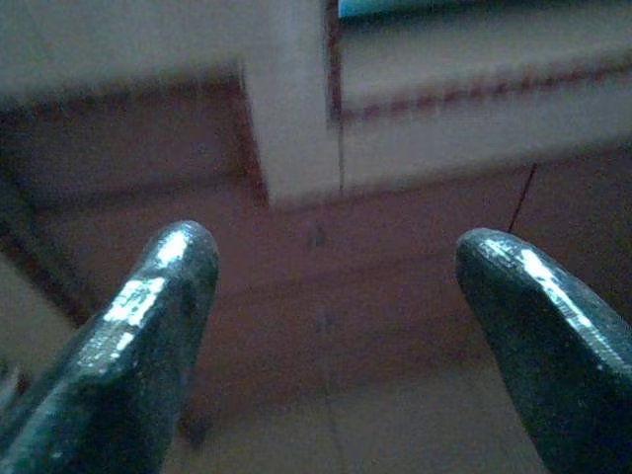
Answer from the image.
Measured from the camera, the point at (269, 153) sits behind the point at (196, 87) by 4.1 cm.
The range from the camera to the point at (476, 136) is 30.6 cm.
The range from the camera to the point at (136, 328) is 6.1 cm.
Between the point at (155, 408) and the point at (272, 62), the object deeper in the scene is the point at (272, 62).
From where the picture was taken, the point at (33, 67) is about 20.8 cm away.
